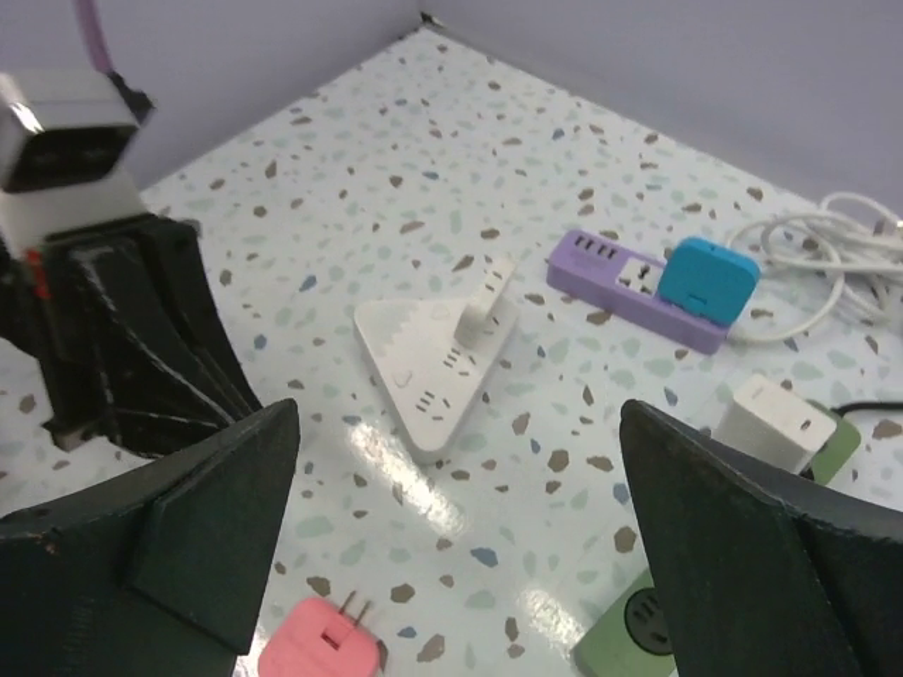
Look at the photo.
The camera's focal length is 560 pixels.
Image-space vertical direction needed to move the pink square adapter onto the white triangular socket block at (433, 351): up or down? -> Up
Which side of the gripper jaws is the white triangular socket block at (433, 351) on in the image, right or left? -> Left
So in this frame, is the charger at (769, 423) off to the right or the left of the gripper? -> Right
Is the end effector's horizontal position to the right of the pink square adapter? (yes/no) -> Yes
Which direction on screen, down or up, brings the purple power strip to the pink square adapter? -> Down
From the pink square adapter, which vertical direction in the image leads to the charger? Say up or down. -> Up
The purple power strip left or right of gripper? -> Right
